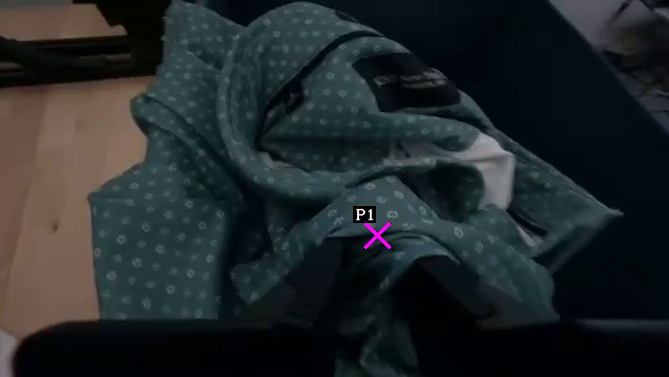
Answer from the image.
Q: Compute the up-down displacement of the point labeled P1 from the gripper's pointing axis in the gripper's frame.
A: up 0.7 centimeters
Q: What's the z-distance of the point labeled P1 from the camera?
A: 10.2 centimeters
